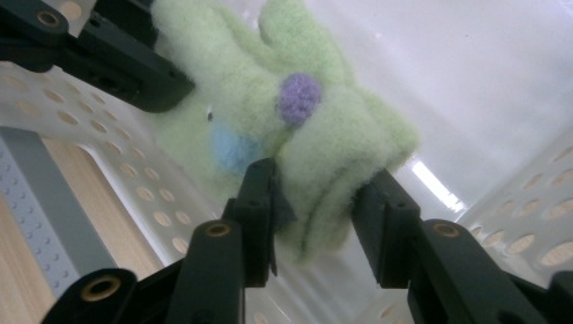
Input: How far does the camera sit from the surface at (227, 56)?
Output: about 90 mm
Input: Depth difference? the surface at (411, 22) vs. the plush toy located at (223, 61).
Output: about 70 mm
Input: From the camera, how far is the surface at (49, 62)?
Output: about 93 mm
